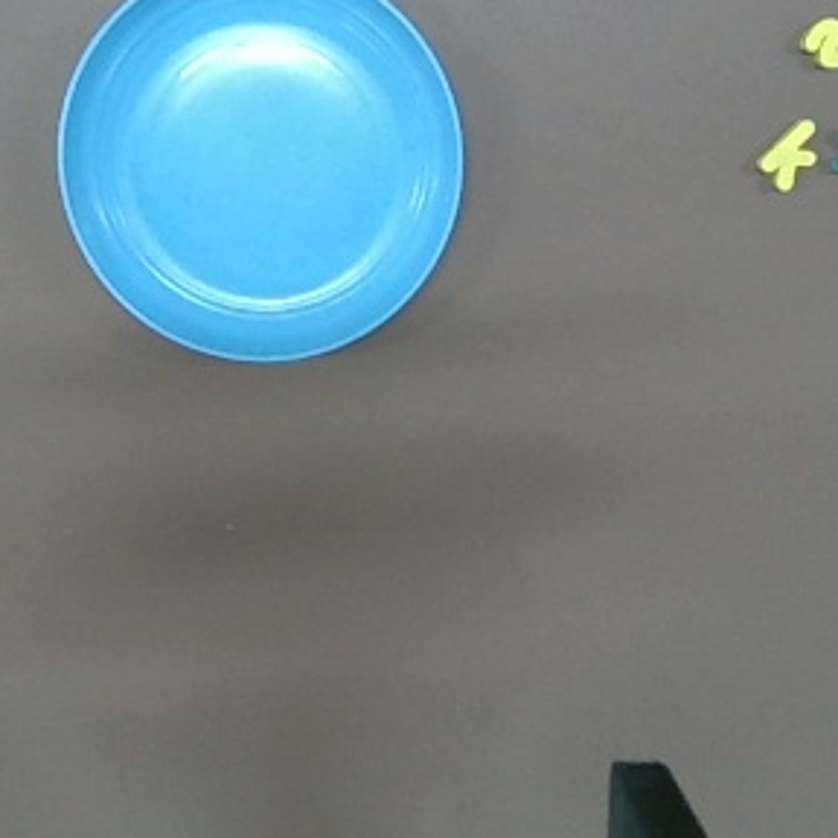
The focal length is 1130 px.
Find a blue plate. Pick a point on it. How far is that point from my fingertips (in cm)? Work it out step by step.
Where the fingertips would meet: at (281, 788), depth ≈ 16.4 cm
Blue plate: at (263, 117), depth ≈ 56.5 cm
Forward = object depth − fingertip depth = 56.5 − 16.4 = 40.1 cm
Right of the fingertips ≈ -3.4 cm
Down from the fingertips ≈ -18.4 cm
Straight-line distance = √(forward² + right² + down²) = √(40.1² + (-3.4)² + (-18.4)²) = 44.3 cm
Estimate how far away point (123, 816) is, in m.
0.673
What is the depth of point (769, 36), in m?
0.566
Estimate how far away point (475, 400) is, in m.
0.611
